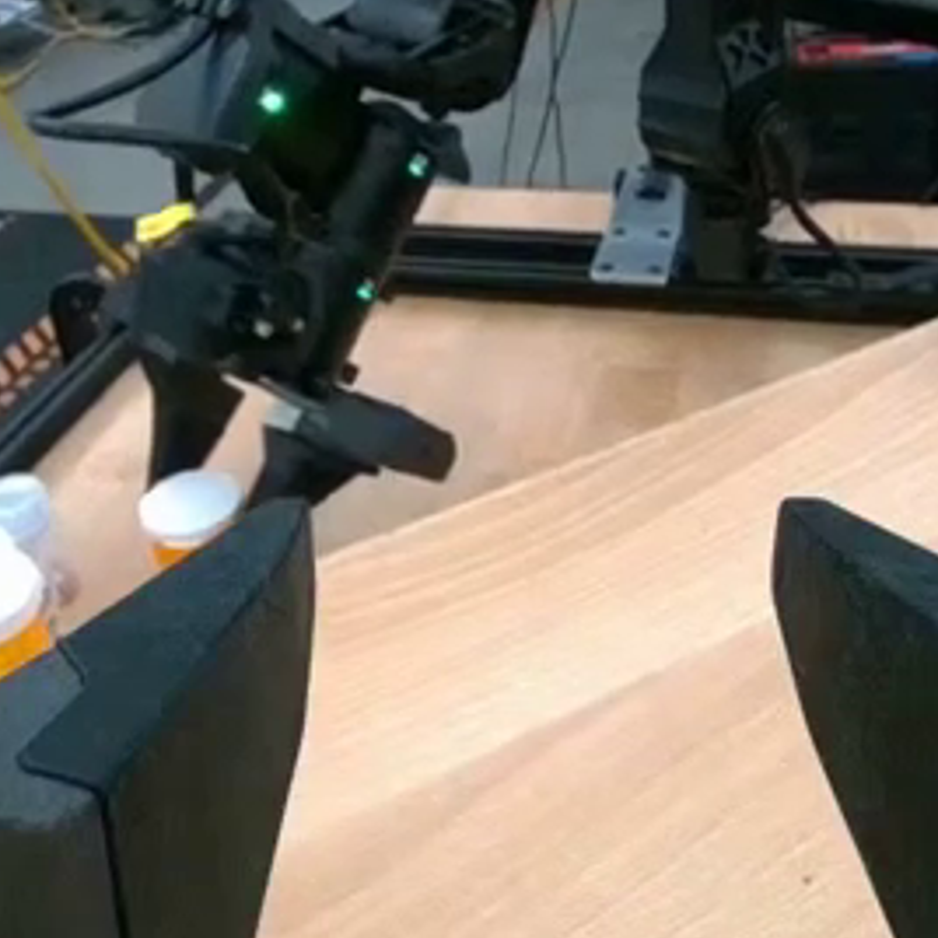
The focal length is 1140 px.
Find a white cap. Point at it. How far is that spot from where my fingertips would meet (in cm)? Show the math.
Where the fingertips would meet: at (554, 547), depth ≈ 11.0 cm
White cap: at (187, 509), depth ≈ 49.3 cm
Ahead = object depth - fingertip depth = 49.3 - 11.0 = 38.3 cm
Right of the fingertips ≈ -12.4 cm
Down from the fingertips ≈ 5.0 cm
Straight-line distance = √(ahead² + right² + down²) = √(38.3² + (-12.4)² + 5.0²) = 40.6 cm
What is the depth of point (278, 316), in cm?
45.9
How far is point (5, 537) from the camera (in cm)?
46.6
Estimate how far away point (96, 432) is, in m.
0.673
